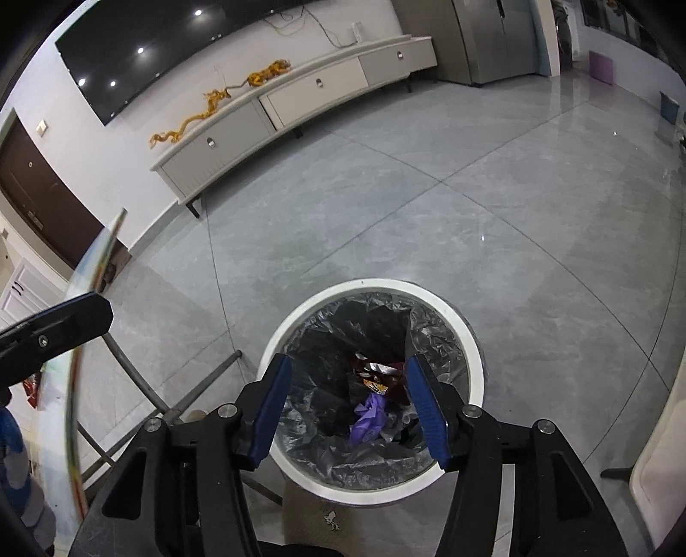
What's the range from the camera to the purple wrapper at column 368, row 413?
300 mm.

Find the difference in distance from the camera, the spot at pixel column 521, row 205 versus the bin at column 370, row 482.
410 mm.

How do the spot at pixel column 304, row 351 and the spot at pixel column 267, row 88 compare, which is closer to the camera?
The spot at pixel column 304, row 351.

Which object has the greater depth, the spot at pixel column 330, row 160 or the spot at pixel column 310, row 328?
The spot at pixel column 330, row 160.

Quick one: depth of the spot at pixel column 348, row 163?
975 mm.

